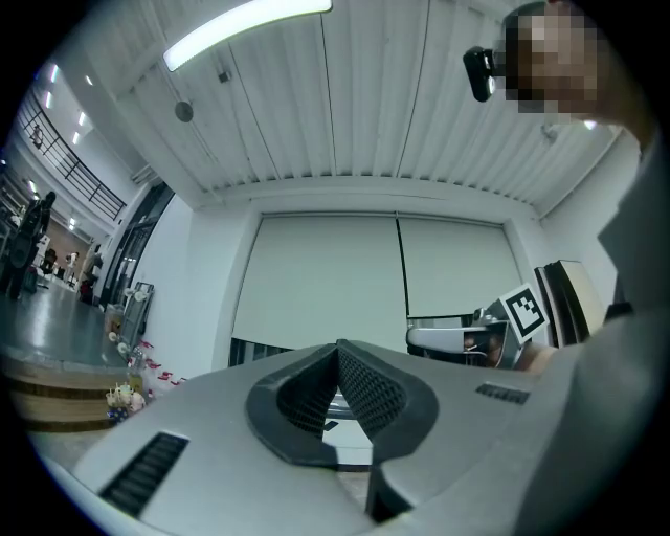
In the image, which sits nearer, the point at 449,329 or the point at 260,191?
the point at 449,329

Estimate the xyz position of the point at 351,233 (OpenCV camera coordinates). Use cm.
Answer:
(16.4, -33.4, 163.7)

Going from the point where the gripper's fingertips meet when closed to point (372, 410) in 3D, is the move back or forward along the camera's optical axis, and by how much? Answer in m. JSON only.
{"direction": "back", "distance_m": 0.051}

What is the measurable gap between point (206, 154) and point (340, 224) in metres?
1.77

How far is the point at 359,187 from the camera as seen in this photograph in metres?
1.55

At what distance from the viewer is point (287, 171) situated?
157.9 cm

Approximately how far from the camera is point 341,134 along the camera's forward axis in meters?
1.19

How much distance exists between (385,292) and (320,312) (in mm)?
605

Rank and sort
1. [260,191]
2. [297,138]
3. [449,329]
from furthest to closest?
[260,191] → [297,138] → [449,329]

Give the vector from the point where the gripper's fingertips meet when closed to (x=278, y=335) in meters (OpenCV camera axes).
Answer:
(-0.514, 0.574, 1.189)

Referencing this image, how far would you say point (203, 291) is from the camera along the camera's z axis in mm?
1309

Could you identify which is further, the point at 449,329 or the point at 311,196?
the point at 311,196

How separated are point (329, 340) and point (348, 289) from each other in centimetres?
47.7

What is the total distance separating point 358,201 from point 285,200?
0.84 meters

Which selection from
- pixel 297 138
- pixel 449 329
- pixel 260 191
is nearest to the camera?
pixel 449 329

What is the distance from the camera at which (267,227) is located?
5.852ft

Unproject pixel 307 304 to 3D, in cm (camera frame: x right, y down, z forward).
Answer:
(-25.6, 35.0, 139.1)

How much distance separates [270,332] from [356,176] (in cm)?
182.6

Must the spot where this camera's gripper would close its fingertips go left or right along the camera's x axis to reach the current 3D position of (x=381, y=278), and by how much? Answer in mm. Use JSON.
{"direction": "right", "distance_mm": 417}

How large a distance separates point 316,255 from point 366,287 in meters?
0.58

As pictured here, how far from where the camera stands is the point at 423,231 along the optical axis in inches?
62.75

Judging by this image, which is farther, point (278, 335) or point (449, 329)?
point (278, 335)

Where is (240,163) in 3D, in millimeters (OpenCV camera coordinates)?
(-1082, -1159, 1449)

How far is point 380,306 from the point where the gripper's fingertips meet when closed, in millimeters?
1310

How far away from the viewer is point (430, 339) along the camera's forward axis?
7.04 inches

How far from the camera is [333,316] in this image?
52.31 inches

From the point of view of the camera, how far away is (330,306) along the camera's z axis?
1.37m
